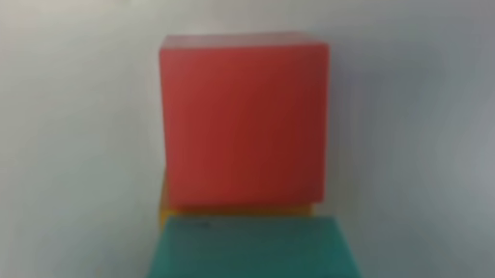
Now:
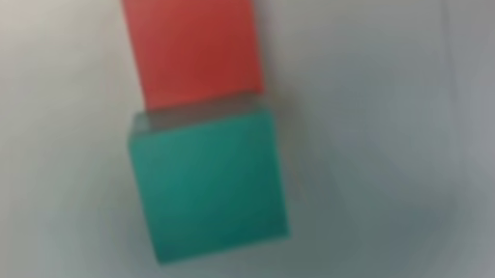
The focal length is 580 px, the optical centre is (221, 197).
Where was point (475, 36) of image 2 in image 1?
out of view
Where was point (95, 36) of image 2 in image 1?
[123, 81]
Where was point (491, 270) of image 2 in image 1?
out of view
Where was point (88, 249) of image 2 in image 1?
out of view
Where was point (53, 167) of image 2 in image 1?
[39, 230]
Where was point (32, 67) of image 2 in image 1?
[35, 105]
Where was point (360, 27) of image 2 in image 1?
[453, 128]
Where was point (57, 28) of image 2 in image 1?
[76, 63]
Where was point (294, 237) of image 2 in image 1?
out of view
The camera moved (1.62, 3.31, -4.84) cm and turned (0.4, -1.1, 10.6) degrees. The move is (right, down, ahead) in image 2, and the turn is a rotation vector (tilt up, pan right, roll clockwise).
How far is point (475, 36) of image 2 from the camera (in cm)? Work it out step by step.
Same point in image 1: out of view, so can't triangulate
Depth by eye ≈ 23.8 cm
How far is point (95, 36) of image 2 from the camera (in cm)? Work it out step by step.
Same point in image 1: (123, 81)
Lens distortion: small
Without the rotation = (123, 81) rotated by (-0.4, 1.1, -10.6) degrees = (115, 104)
Disparity in y = 104 − 36 = 68 px
Pixels from centre = 104 − 197 = -93 px
Depth = (focal length × move down − pixels from centre × move ahead) ÷ disparity = (580 × 3.31 − (-93) × (-4.84)) ÷ 68 = (1919.8 − 450.12) ÷ 68 = 1469.68 ÷ 68 = 21.6 cm
